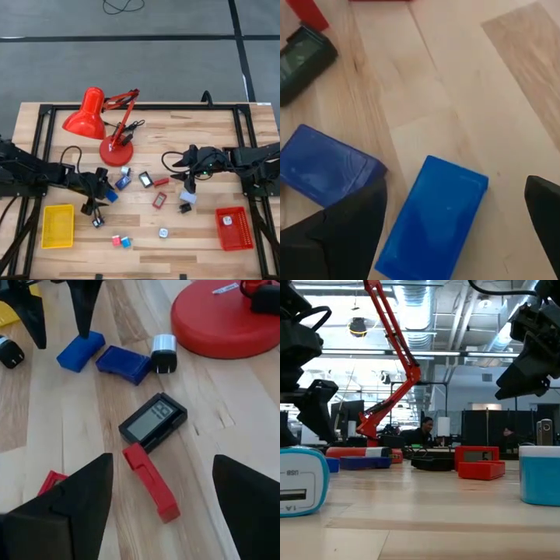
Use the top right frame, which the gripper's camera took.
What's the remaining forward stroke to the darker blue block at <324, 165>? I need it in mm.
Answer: 31mm
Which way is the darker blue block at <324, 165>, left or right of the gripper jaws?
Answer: left
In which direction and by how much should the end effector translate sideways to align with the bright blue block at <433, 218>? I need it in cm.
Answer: left 1.1cm
